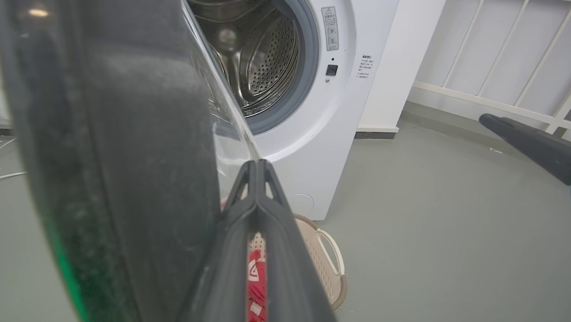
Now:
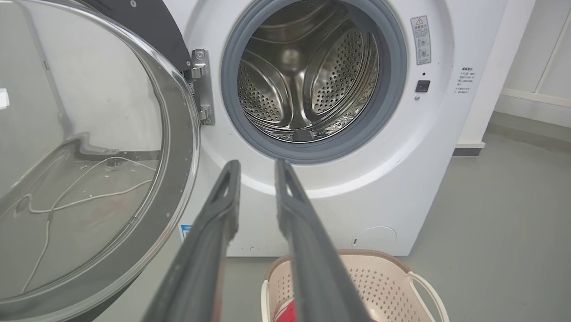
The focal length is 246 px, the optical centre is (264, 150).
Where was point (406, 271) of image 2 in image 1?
[315, 228]
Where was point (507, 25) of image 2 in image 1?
[420, 25]
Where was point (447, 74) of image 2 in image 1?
[351, 60]
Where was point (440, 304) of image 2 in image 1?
[338, 252]
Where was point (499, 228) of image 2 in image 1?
[400, 198]
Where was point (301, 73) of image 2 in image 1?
[237, 54]
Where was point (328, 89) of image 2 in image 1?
[263, 71]
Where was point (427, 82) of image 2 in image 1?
[335, 67]
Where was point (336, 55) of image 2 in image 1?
[270, 39]
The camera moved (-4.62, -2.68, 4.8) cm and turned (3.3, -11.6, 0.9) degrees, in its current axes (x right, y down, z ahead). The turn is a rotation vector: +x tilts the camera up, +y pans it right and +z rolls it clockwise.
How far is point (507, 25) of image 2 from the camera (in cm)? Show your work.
Match in image 1: (420, 25)
Lens distortion: too large to triangulate
Depth: about 91.0 cm
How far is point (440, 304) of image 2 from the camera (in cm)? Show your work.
Match in image 1: (338, 252)
Lens distortion: too large to triangulate
Depth: about 39.9 cm
